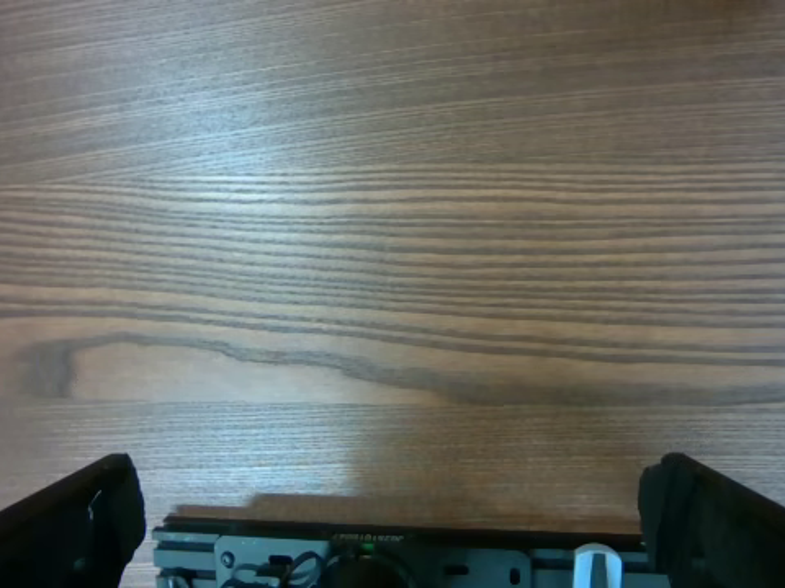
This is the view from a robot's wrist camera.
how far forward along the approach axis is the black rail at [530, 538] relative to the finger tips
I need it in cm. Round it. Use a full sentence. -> The approach depth from the fingertips to the black rail at [530, 538] is about 16 centimetres.
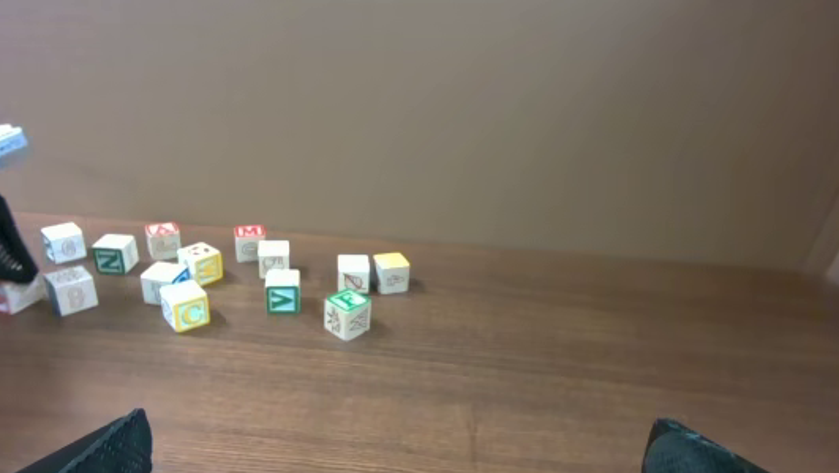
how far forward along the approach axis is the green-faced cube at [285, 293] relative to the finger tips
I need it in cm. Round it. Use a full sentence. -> The approach depth from the fingertips to the green-faced cube at [285, 293] is about 33 centimetres.
